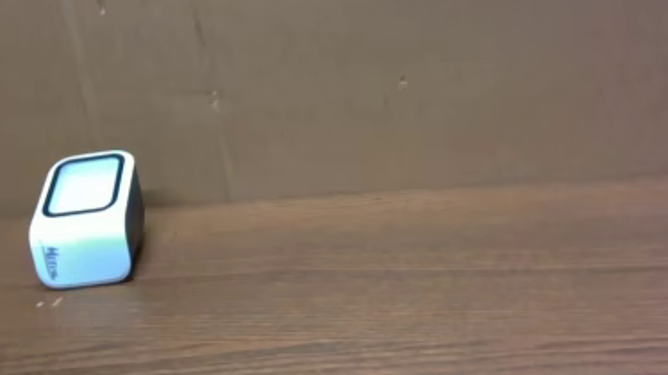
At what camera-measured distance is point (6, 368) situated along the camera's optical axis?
39.5 cm

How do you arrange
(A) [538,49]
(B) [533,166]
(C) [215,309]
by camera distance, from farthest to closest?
1. (B) [533,166]
2. (A) [538,49]
3. (C) [215,309]

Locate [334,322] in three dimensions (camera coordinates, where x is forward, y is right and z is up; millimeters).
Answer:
(427, 0, -99)

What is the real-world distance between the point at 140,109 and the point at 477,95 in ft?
1.14

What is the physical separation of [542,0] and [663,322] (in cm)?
29.6

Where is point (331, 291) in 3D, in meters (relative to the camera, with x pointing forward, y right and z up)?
(0.463, -0.003, -0.083)

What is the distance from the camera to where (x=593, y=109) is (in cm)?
59.2

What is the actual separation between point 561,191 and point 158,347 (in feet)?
1.34

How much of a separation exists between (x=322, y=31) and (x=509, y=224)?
0.824ft

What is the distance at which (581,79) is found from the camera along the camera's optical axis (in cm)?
58.2

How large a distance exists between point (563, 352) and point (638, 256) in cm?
14.3

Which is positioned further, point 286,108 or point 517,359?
point 286,108

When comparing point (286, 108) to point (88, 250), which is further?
point (286, 108)

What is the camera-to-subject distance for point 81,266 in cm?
48.5

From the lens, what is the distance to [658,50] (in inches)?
22.39

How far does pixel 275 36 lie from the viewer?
581 millimetres

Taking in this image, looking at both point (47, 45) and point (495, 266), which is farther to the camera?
point (47, 45)

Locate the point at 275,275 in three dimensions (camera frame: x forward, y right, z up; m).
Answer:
(0.493, -0.051, -0.076)

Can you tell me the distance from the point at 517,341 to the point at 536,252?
0.398 feet

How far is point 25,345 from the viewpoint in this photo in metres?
0.42

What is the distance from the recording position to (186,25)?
58.0cm

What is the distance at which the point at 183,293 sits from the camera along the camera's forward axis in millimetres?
475

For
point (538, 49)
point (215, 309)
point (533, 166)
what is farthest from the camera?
point (533, 166)
